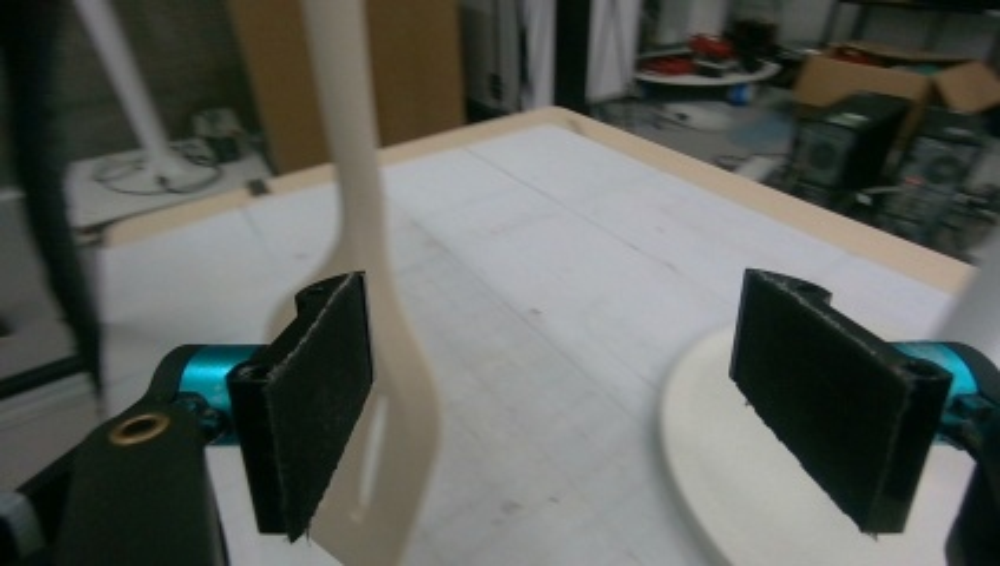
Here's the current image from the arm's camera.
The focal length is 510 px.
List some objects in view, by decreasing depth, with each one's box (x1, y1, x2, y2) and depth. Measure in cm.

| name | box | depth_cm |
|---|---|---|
| cardboard box | [792, 45, 1000, 144] | 236.2 |
| cardboard box | [229, 0, 465, 172] | 186.6 |
| black computer tower | [788, 92, 910, 205] | 147.9 |
| black computer tower | [882, 108, 988, 243] | 140.5 |
| white plate | [660, 328, 974, 566] | 22.9 |

